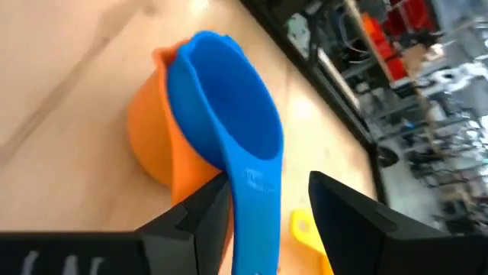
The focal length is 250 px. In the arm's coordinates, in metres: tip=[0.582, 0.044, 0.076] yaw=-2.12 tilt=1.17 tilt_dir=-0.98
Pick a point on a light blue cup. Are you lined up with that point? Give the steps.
Light blue cup: pixel (221, 101)
Spot straight below the gripper: (261, 184)
Error right in the picture ≈ -0.003 m
Error up in the picture ≈ 0.071 m
Picture right, in the arm's axes = (cos(yaw), sin(yaw)) = (cos(-2.12), sin(-2.12)) = (-0.522, -0.853)
Picture up, in the arm's axes = (-sin(yaw), cos(yaw)) = (0.853, -0.522)
Move = error right × picture right + error up × picture up = -0.003 × (-0.522, -0.853) + 0.071 × (0.853, -0.522) = (0.062, -0.035) m
Target = tip + move = (0.582, 0.044) + (0.062, -0.035) = (0.644, 0.009) m
Length of the move = √(0.062² + (-0.035)²) = 0.071 m
Lined up (within 0.02 m)? 0.071 ≥ 0.02, so no
